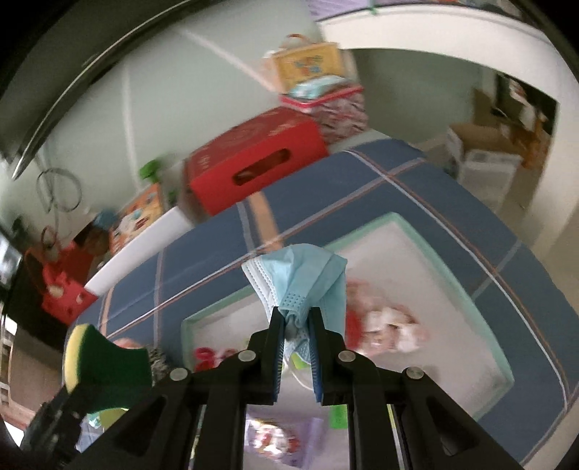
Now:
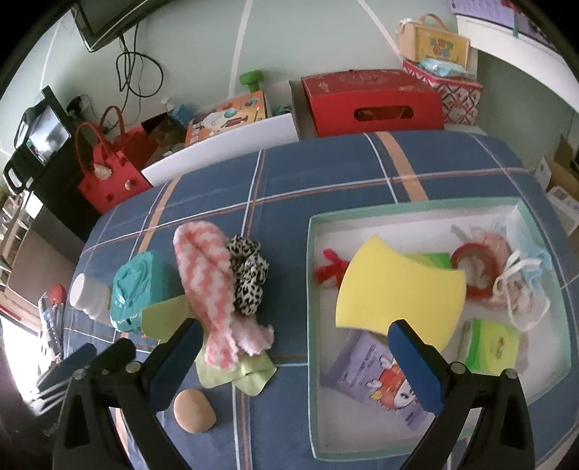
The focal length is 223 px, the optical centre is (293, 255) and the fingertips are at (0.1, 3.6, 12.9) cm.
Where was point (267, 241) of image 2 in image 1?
[171, 342]
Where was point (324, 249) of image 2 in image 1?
[197, 348]
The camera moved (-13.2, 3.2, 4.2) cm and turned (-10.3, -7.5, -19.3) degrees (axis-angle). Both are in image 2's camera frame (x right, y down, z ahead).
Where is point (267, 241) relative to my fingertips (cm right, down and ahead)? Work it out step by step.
Match in image 1: (171, 342)
Lens distortion: too large to triangulate
Estimated depth ≈ 26.4 cm
Right of the camera = (x - centre x) · depth / focal length = (267 - 293) · 26.4 / 223 = -3.1 cm
Down from the camera = (y - centre y) · depth / focal length = (241 - 255) · 26.4 / 223 = -1.7 cm
Offset = (right, down, depth) - fingertips = (-3.1, -1.7, 26.4) - (0.1, 3.6, 12.9) = (-3.2, -5.3, 13.5) cm
Between the fingers? no
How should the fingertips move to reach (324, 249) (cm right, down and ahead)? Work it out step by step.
Match in image 1: (197, 348)
Lens distortion: too large to triangulate
Estimated depth ≈ 21.4 cm
Right of the camera = (x - centre x) · depth / focal length = (324 - 293) · 21.4 / 223 = 3.0 cm
Down from the camera = (y - centre y) · depth / focal length = (249 - 255) · 21.4 / 223 = -0.6 cm
Offset = (right, down, depth) - fingertips = (3.0, -0.6, 21.4) - (0.1, 3.6, 12.9) = (2.9, -4.2, 8.5) cm
Between the fingers? no
